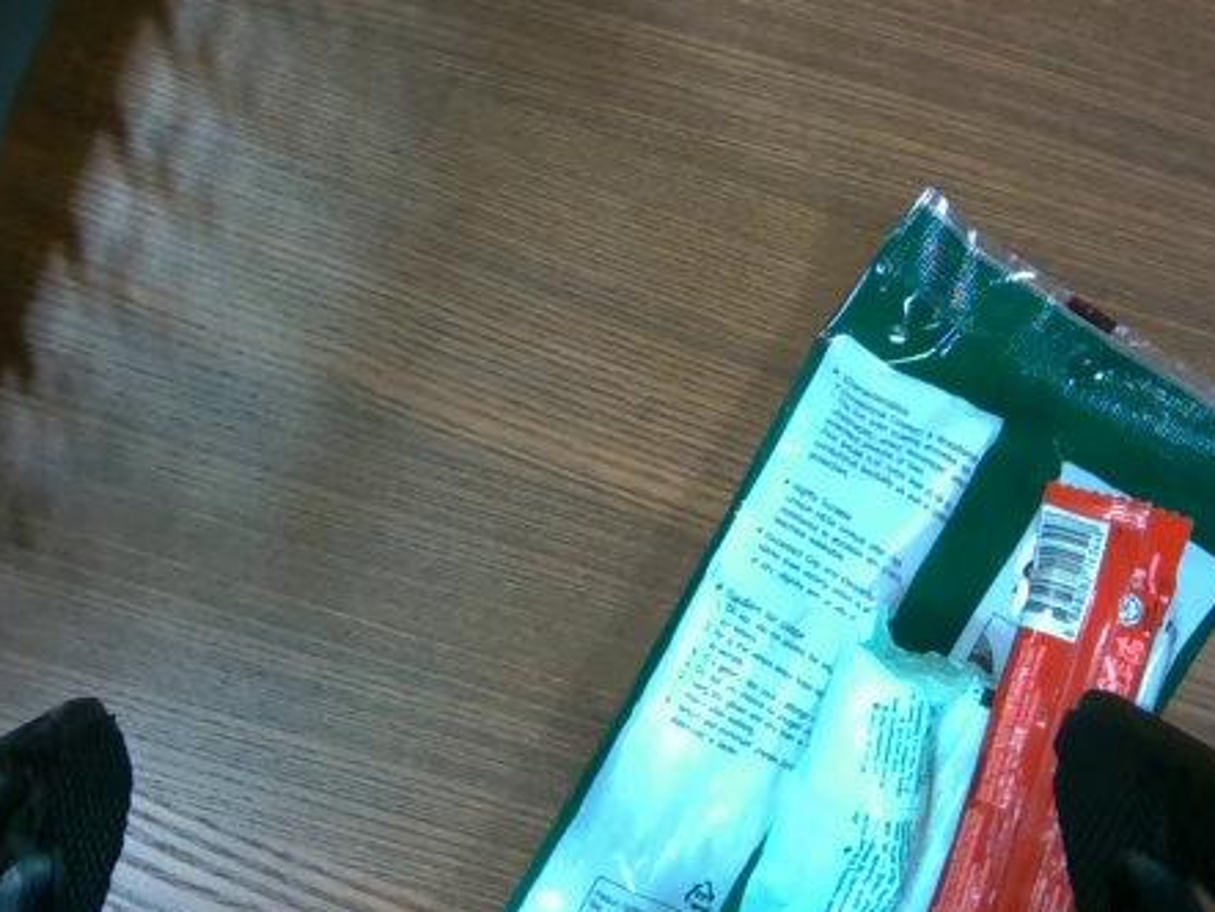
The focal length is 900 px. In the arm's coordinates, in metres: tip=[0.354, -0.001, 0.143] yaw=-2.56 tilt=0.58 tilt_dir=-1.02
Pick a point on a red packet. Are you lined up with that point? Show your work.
Red packet: at (1114, 539)
Spot straight below the gripper: (576, 621)
Offset right in the picture ≈ 0.132 m
Offset up in the picture ≈ 0.024 m
Picture right, in the arm's axes = (cos(yaw), sin(yaw)) = (cos(-2.56), sin(-2.56)) = (-0.836, -0.549)
Picture up, in the arm's axes = (-sin(yaw), cos(yaw)) = (0.549, -0.836)
Move = offset right × picture right + offset up × picture up = 0.132 × (-0.836, -0.549) + 0.024 × (0.549, -0.836) = (-0.097, -0.093) m
New position = tip + move = (0.354, -0.001) + (-0.097, -0.093) = (0.257, -0.094) m
Distance to move = √((-0.097)² + (-0.093)²) = 0.134 m
Lined up (within 0.02 m)? 0.134 ≥ 0.02, so no
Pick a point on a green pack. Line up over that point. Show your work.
Green pack: at (979, 391)
Spot straight below the gripper: (576, 621)
Offset right in the picture ≈ 0.113 m
Offset up in the picture ≈ 0.066 m
Picture right, in the arm's axes = (cos(yaw), sin(yaw)) = (cos(-2.56), sin(-2.56)) = (-0.836, -0.549)
Picture up, in the arm's axes = (-sin(yaw), cos(yaw)) = (0.549, -0.836)
Move = offset right × picture right + offset up × picture up = 0.113 × (-0.836, -0.549) + 0.066 × (0.549, -0.836) = (-0.058, -0.117) m
New position = tip + move = (0.354, -0.001) + (-0.058, -0.117) = (0.296, -0.118) m
Distance to move = √((-0.058)² + (-0.117)²) = 0.131 m
Lined up to begin with (within 0.02 m)? 0.131 ≥ 0.02, so no
